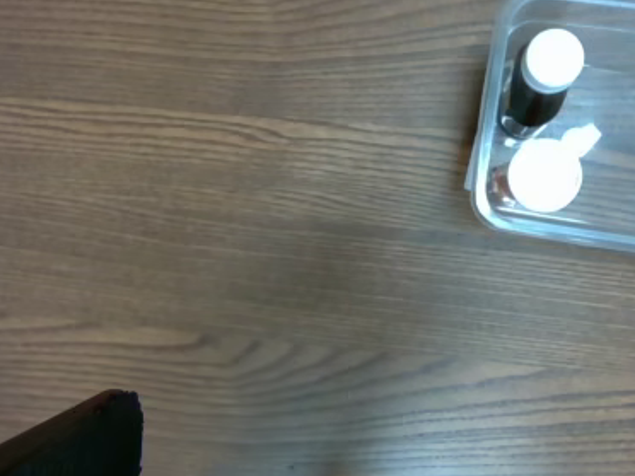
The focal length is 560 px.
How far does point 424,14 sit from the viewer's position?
0.39m

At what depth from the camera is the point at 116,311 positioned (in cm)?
43.8

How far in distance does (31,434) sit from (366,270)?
1.085ft

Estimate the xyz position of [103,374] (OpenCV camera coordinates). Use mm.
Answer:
(-156, 101, 443)

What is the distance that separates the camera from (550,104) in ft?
0.97

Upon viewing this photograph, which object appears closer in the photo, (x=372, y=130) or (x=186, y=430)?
(x=372, y=130)

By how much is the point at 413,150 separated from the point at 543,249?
0.12 m

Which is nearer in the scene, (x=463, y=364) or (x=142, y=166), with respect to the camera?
(x=463, y=364)

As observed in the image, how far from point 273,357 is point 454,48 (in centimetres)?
26.0

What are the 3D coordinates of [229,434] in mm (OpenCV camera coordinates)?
(-63, 145, 428)

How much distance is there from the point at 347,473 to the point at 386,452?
3.3 centimetres

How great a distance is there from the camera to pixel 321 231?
40.8 centimetres

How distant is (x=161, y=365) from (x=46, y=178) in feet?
0.53

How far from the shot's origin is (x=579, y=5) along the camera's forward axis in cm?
27.8

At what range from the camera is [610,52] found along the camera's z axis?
36.4 centimetres

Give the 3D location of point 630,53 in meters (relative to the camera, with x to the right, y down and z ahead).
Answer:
(0.222, -0.132, 0.362)

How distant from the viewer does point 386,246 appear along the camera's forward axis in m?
0.40

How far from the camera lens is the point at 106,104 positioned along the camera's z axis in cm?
43.3

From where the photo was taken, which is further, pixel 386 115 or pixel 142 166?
pixel 142 166

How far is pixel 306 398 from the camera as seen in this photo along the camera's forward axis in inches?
16.39

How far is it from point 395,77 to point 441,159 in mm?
68
